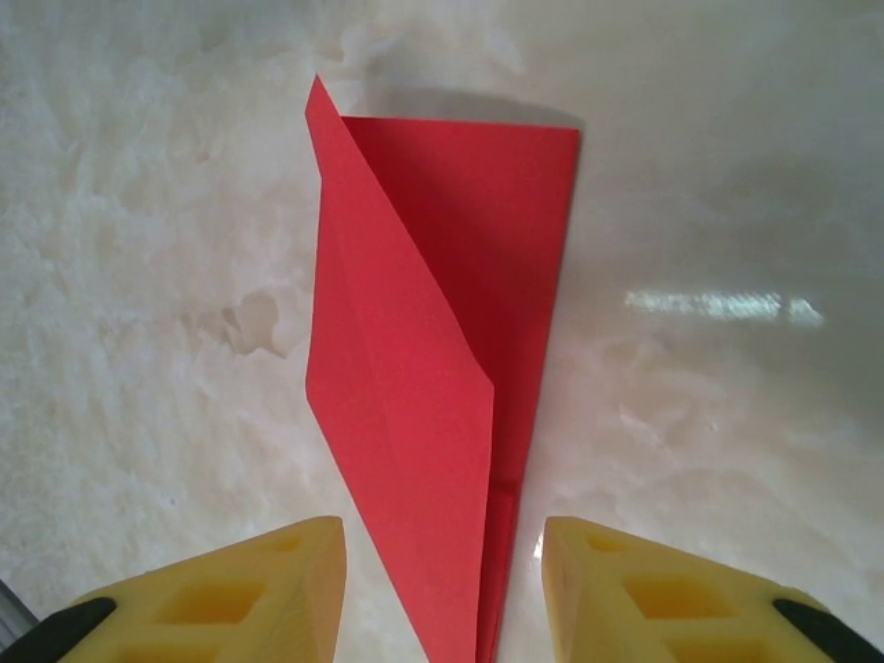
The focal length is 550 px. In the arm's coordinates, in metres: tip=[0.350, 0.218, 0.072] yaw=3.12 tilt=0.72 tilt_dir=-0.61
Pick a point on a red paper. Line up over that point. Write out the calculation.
Red paper: at (444, 214)
Spot straight below the gripper: (584, 456)
Gap right in the picture ≈ -0.042 m
Gap up in the picture ≈ 0.066 m
Picture right, in the arm's axes = (cos(yaw), sin(yaw)) = (cos(3.12), sin(3.12)) = (-1.000, 0.022)
Picture up, in the arm's axes = (-sin(yaw), cos(yaw)) = (-0.022, -1.000)
Move = gap right × picture right + gap up × picture up = -0.042 × (-1.000, 0.022) + 0.066 × (-0.022, -1.000) = (0.041, -0.067) m
Target = tip + move = (0.350, 0.218) + (0.041, -0.067) = (0.391, 0.151) m
Length of the move = √(0.041² + (-0.067)²) = 0.079 m
Lined up before moving (within 0.02 m)? 0.079 ≥ 0.02, so no
